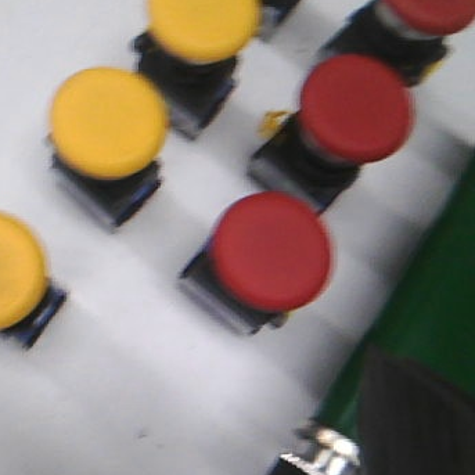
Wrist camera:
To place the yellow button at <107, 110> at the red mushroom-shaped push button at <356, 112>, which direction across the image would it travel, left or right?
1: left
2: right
2
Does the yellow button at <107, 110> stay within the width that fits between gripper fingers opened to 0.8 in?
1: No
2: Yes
1
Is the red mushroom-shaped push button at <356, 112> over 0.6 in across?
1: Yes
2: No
1
